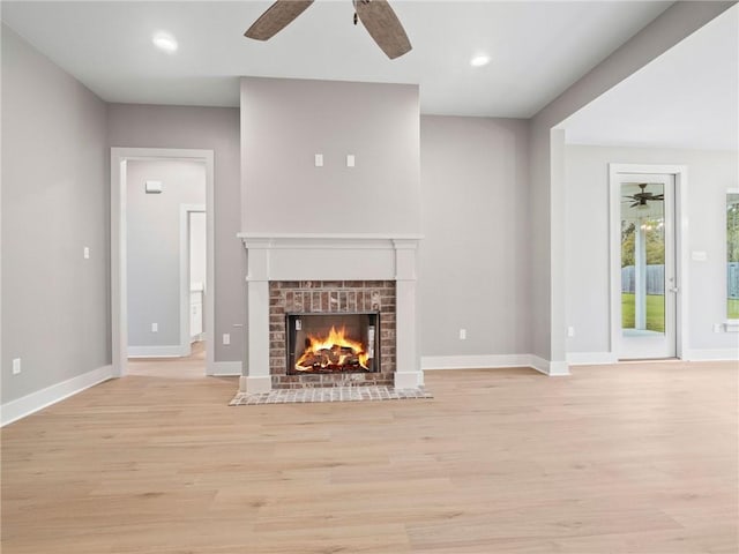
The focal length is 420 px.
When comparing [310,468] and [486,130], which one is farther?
[486,130]

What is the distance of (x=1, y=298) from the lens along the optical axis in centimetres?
295

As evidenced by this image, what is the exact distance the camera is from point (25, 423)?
3.01m

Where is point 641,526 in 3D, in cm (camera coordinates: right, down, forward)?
(111, 102, 173)

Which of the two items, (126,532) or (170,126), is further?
(170,126)

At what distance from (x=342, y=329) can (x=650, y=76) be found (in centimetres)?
331

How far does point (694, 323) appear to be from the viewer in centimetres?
523

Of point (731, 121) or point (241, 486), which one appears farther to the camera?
point (731, 121)

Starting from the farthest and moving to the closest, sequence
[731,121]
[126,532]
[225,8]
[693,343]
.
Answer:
[693,343] → [731,121] → [225,8] → [126,532]

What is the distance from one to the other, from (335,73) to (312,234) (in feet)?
4.73

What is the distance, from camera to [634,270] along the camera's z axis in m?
5.18

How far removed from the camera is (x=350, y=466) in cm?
229

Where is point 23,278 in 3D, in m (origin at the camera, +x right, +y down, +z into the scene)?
(-2.59, 0.01, 3.16)

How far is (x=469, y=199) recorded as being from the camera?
15.6 feet

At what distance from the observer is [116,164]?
4.41m

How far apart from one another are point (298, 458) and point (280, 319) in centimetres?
160

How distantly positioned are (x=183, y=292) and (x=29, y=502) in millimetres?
3910

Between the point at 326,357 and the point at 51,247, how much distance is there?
2496mm

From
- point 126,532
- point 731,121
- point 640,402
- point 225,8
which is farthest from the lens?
point 731,121

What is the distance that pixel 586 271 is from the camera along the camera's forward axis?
5.01 m

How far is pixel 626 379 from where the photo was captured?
4.23 metres

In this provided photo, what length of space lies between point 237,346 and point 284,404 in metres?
1.33

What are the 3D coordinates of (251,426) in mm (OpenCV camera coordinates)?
(-821, 1037, 2934)
